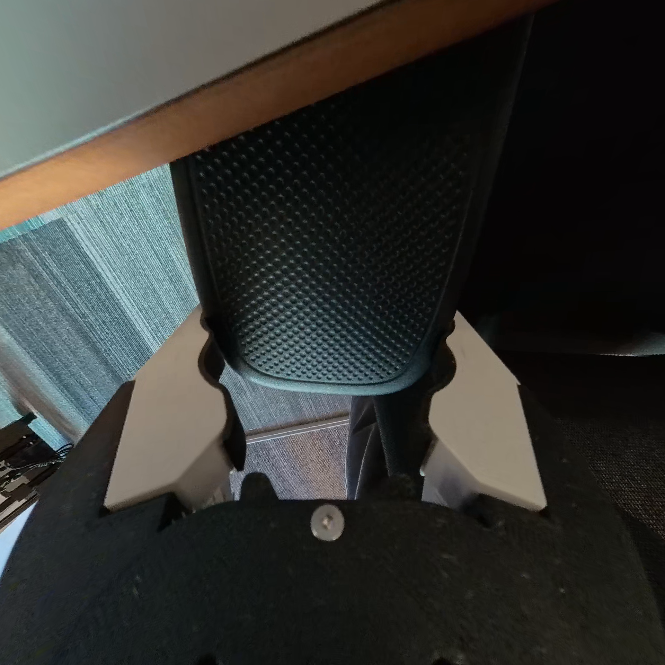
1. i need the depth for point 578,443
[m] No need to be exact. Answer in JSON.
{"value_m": 0.20}
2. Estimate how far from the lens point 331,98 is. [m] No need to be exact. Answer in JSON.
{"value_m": 0.07}
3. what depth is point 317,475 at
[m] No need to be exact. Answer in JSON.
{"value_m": 1.18}
